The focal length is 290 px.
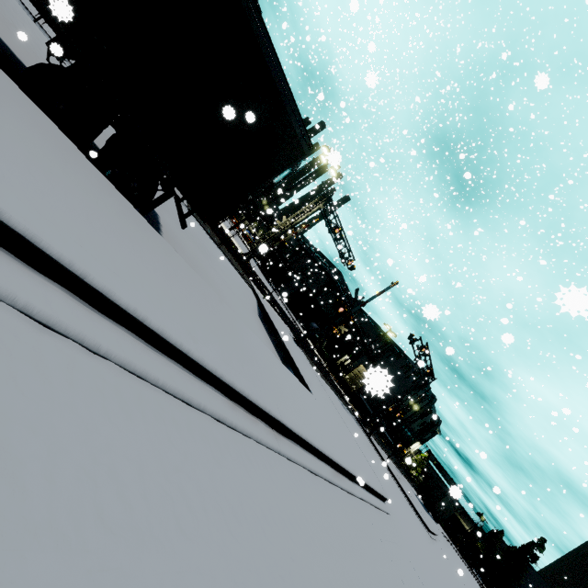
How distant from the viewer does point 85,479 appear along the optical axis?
1.66m

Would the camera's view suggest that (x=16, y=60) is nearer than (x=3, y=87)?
No

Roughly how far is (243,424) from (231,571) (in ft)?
5.51

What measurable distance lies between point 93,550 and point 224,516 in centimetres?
128

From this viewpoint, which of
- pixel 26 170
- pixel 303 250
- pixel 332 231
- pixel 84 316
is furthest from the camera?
pixel 303 250

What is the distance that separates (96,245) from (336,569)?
16.2ft

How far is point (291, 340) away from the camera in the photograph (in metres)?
16.4

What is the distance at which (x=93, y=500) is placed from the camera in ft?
5.35

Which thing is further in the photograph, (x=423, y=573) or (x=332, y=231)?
(x=332, y=231)

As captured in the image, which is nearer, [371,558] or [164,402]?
[164,402]

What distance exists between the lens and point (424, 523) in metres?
22.7

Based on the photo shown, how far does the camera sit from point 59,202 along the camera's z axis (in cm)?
274

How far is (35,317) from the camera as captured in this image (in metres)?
2.00

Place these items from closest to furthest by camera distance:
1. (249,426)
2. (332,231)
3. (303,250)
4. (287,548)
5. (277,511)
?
(287,548) < (277,511) < (249,426) < (332,231) < (303,250)

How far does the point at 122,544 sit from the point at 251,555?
4.56 ft

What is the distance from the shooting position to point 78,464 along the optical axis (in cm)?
168

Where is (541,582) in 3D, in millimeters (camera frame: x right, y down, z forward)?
(60532, 70640, 71875)

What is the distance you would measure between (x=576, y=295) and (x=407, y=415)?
81894 millimetres

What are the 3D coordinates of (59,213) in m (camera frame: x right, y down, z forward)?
(-2.10, -0.72, 2.63)

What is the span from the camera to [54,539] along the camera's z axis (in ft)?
4.48

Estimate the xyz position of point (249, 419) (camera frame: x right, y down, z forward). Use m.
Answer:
(-0.63, 1.78, 4.17)

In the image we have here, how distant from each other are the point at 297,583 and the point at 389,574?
15.3ft

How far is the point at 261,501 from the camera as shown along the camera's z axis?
3258 millimetres
